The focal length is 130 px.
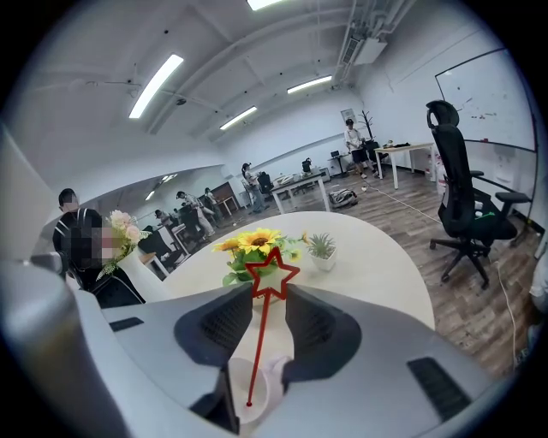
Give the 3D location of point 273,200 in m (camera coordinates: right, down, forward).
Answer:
(0.043, -0.684, 4.428)

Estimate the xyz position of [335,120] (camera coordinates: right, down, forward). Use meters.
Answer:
(2.047, -3.267, 3.340)

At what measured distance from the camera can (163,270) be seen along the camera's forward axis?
1348 mm

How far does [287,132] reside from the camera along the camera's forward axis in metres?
3.87

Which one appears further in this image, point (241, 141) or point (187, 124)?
point (241, 141)

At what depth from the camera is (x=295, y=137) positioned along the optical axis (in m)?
3.89

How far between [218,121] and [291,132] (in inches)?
93.22

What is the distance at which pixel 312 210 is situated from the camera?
8.279 ft

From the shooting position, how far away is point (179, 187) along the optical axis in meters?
4.02

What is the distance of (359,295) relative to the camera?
210 mm

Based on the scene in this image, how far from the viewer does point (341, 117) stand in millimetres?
3251

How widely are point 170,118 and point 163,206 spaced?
3.06 meters

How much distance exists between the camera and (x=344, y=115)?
3.19 m

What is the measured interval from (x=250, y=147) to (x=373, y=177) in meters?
4.06

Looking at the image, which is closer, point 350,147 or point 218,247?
point 218,247

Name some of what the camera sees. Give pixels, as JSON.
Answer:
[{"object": "thin red star-topped stick", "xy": [261, 334]}]

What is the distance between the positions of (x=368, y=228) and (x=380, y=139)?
4.57m

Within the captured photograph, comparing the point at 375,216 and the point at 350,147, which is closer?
the point at 375,216
